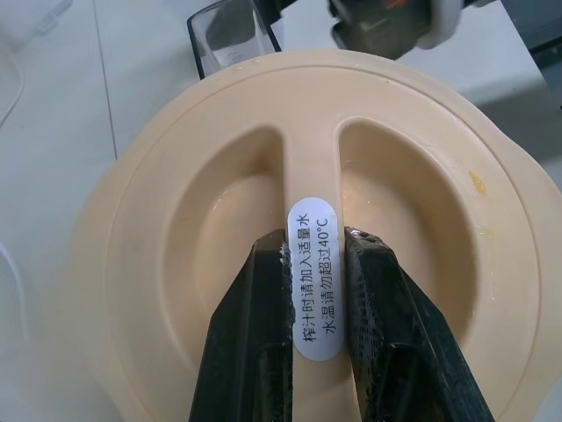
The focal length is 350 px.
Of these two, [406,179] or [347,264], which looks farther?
[406,179]

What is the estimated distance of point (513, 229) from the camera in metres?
0.096

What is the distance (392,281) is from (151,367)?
0.220 feet

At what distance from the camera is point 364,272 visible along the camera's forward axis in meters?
0.073

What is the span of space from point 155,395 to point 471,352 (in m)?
0.082

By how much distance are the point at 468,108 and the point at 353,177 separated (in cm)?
4.1

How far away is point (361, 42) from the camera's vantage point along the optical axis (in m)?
0.167

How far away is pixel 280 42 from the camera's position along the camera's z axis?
326mm

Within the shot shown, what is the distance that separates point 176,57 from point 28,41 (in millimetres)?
193

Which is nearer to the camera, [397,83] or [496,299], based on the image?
[496,299]

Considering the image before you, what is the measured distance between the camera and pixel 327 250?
8.9 centimetres

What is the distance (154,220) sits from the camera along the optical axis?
10.2cm

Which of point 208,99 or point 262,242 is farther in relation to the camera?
point 208,99

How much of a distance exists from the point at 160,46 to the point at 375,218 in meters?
0.338

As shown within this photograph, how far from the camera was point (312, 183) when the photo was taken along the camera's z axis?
9.8 cm

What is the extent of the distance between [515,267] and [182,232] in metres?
0.095

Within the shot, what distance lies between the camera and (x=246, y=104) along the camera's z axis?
10.8 centimetres

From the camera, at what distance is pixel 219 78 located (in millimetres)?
113

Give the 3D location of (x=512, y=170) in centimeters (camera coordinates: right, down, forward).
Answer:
(6.9, -1.2, 10.1)

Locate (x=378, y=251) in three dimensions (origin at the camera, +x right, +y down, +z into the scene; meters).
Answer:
(0.022, 0.009, 0.079)

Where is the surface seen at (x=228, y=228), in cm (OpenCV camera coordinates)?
(-1.7, 0.6, 11.5)
